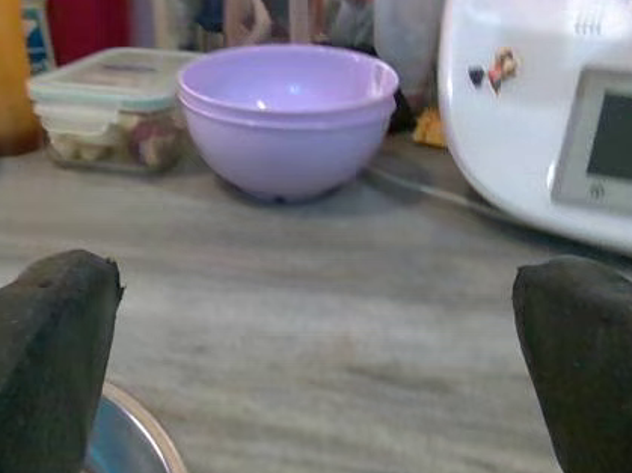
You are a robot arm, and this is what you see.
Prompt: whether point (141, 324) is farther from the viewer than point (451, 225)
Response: no

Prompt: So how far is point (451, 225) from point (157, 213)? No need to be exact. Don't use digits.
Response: sixteen centimetres

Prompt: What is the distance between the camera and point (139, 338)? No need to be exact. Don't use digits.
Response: twenty-four centimetres

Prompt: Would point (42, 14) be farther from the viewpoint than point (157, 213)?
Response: yes

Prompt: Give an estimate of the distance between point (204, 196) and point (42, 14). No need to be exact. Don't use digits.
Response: thirty-one centimetres

